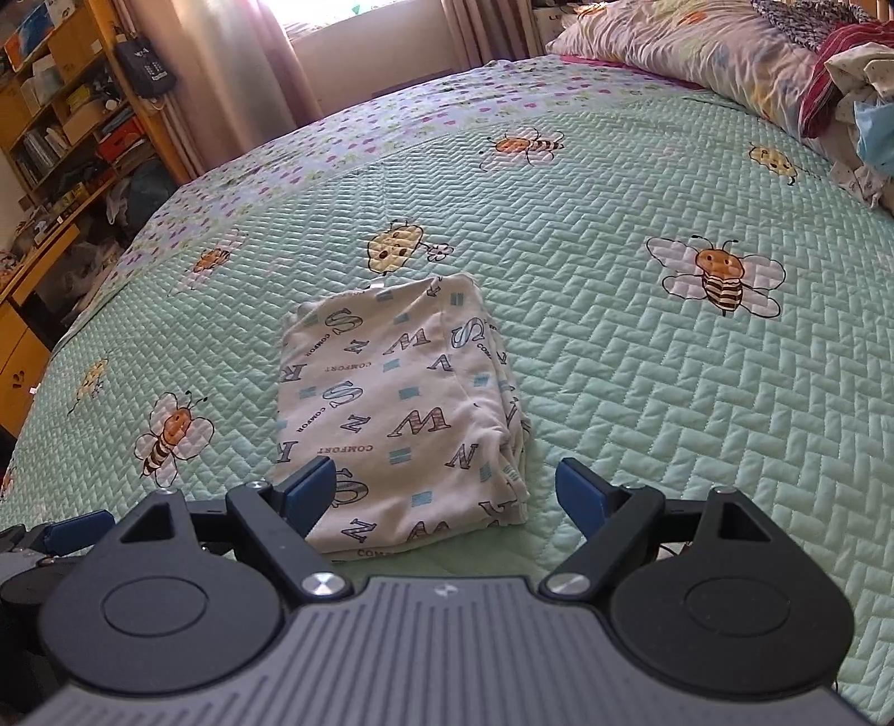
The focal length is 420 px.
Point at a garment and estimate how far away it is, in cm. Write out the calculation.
Location: (398, 384)
Edge pixels: (278, 443), (516, 388)
Apparent size = sqrt((516 - 278)**2 + (443 - 388)**2) = 244 px
Physical size ~ 17.5 cm
Depth = focal length * physical size / apparent size = 420 * 17.5 / 244 = 30.1 cm
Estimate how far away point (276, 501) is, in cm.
8.8
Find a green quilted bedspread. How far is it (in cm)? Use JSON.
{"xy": [755, 381], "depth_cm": 23.7}
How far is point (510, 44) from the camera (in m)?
1.68
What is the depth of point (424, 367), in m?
0.29
